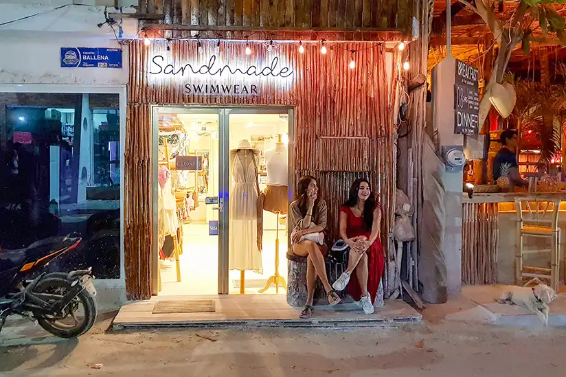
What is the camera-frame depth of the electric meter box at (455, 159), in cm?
573.8
